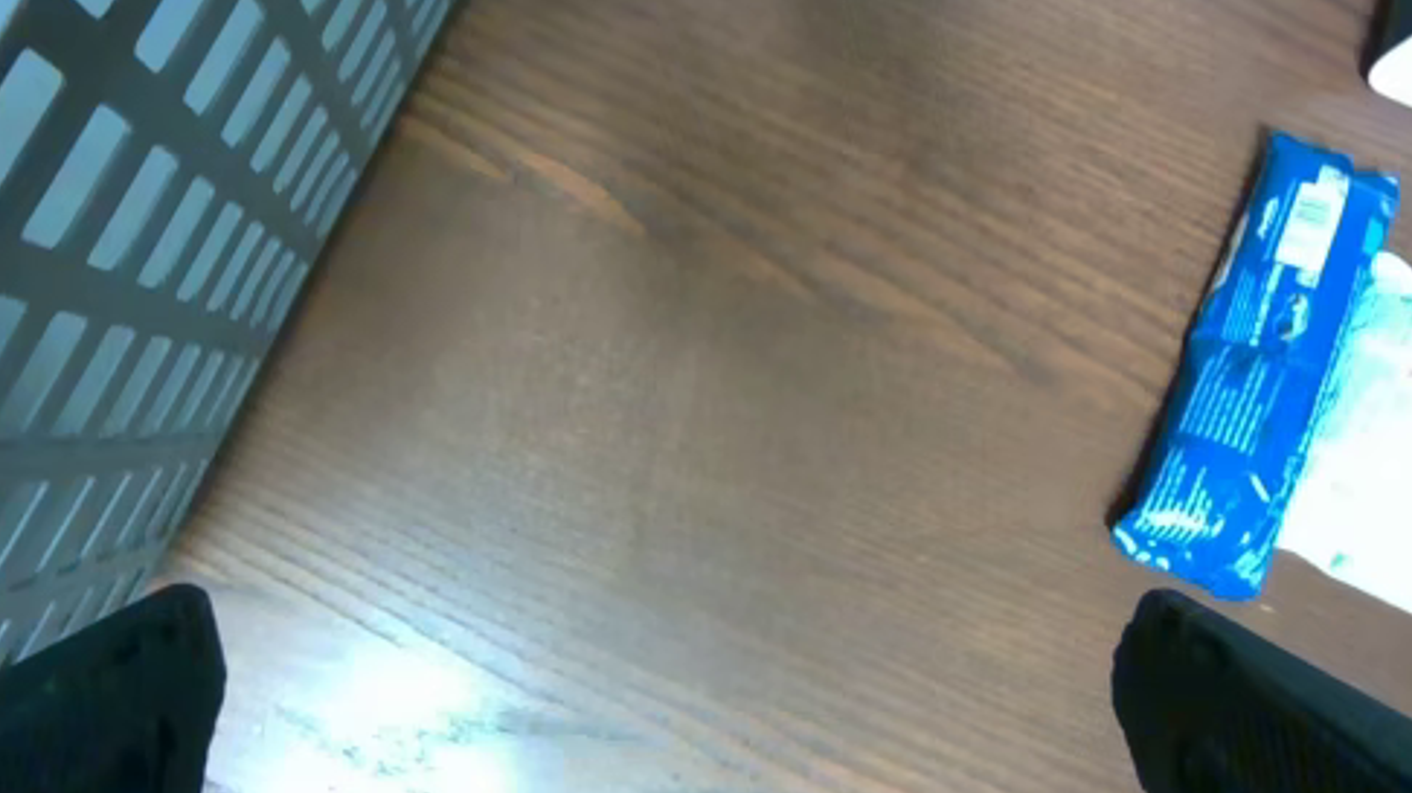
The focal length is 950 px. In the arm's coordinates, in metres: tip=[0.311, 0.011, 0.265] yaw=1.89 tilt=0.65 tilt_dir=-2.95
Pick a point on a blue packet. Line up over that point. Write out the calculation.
Blue packet: at (1201, 524)
Going straight down, the gripper lands at: (586, 528)
Gap right in the image ≈ 0.236 m
Gap up in the image ≈ 0.004 m
Image right, in the arm's axes = (cos(yaw), sin(yaw)) = (cos(1.89), sin(1.89)) = (-0.314, 0.949)
Image up, in the arm's axes = (-sin(yaw), cos(yaw)) = (-0.949, -0.314)
Move = gap right * image right + gap up * image up = 0.236 * (-0.314, 0.949) + 0.004 * (-0.949, -0.314) = (-0.078, 0.223) m
Goal = tip + move = (0.311, 0.011) + (-0.078, 0.223) = (0.233, 0.234) m
Distance to move = sqrt((-0.078)^2 + 0.223^2) = 0.236 m
Already lined up (within 0.02 m)? 0.236 >= 0.02, so no
